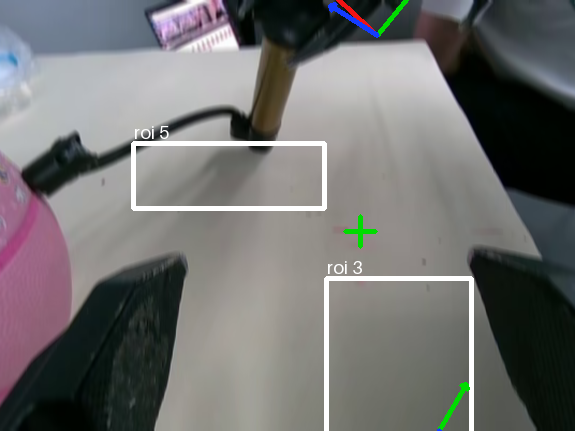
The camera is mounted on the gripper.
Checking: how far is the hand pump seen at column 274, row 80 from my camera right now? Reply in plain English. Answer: I'd say 319 millimetres.
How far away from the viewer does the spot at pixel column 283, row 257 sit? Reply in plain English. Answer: Roughly 292 millimetres.
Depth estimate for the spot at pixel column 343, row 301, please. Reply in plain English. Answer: Approximately 257 millimetres.
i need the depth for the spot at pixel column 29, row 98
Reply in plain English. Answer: 548 millimetres, roughly.
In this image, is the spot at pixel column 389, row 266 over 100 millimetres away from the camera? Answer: Yes
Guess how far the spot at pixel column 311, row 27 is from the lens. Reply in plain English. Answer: 260 millimetres or so.
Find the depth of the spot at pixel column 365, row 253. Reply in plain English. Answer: The spot at pixel column 365, row 253 sits about 292 millimetres away.
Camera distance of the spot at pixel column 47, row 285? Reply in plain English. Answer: Roughly 175 millimetres.
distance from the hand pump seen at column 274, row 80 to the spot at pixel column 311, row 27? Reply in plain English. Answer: Around 66 millimetres, point to point.
